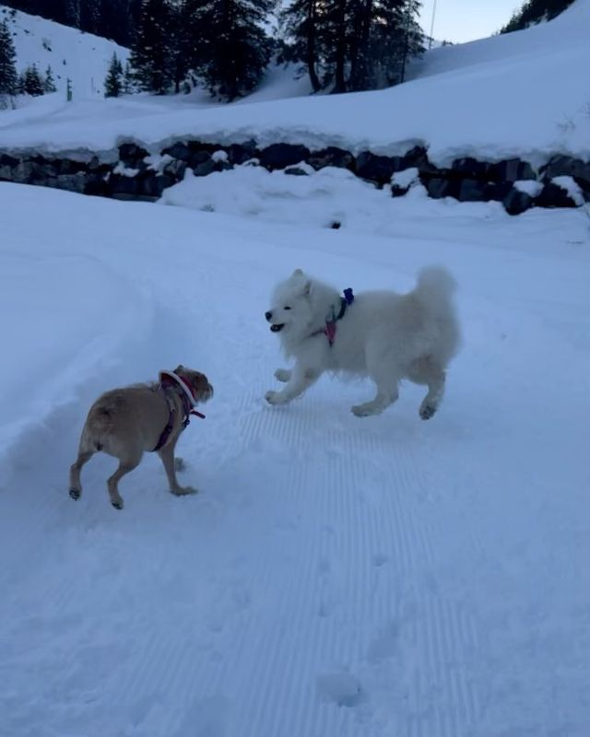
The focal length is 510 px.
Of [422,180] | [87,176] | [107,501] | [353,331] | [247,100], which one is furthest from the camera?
[247,100]

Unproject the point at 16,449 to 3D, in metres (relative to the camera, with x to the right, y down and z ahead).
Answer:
(-1.77, 0.51, 3.26)

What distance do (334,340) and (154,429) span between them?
6.87 feet

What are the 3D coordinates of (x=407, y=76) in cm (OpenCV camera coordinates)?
(630, -1633, 2870)

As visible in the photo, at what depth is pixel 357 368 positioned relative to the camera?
190 inches

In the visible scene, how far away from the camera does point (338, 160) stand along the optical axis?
16.1m

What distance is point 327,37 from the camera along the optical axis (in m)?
27.2

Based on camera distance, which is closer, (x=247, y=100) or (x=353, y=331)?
(x=353, y=331)

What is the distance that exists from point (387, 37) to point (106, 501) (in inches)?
1210

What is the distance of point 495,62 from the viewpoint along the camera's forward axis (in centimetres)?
2189

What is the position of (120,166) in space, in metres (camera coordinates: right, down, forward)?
(-6.57, -7.61, 19.34)

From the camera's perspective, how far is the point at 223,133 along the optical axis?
18.0 meters

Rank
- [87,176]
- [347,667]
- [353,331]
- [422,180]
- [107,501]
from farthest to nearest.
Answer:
[87,176]
[422,180]
[353,331]
[107,501]
[347,667]

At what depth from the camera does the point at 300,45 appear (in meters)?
29.0

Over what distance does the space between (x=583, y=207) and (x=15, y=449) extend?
12644 mm

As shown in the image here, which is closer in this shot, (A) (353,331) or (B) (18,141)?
(A) (353,331)

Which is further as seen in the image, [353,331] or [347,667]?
[353,331]

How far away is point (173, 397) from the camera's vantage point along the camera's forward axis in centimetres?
341

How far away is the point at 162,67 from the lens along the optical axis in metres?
37.6

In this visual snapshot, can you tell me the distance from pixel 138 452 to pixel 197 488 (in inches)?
25.5

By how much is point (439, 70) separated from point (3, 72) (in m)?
45.3

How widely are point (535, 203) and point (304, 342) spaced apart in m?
10.3

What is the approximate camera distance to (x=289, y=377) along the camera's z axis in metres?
5.30
